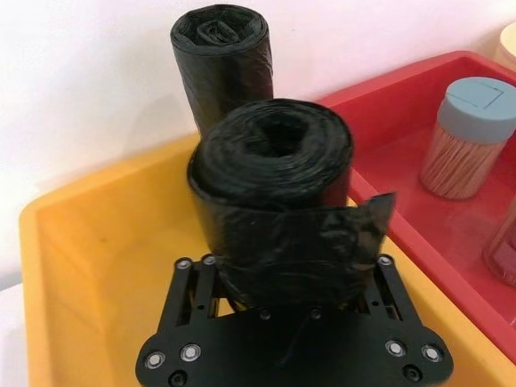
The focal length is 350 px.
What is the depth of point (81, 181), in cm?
23.3
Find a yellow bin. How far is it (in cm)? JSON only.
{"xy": [84, 253], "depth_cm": 25.5}
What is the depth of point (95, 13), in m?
0.184
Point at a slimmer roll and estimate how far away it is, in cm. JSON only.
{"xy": [223, 52], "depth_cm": 14.0}
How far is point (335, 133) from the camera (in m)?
0.099
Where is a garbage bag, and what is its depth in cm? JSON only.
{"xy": [272, 181], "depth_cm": 9.0}
